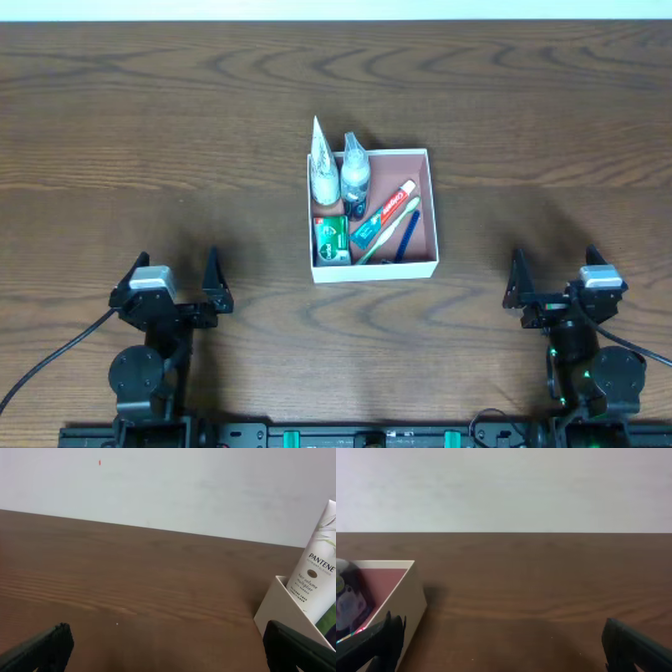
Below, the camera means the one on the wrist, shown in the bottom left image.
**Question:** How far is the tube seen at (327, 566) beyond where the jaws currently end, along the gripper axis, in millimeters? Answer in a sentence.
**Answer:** Only counting the approach direction, the tube seen at (327, 566) is forward of the fingertip plane by 125 millimeters.

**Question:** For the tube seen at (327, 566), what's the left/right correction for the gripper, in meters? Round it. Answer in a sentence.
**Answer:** For the fingers to line up with the tube seen at (327, 566), the hand should shift 0.18 meters right.

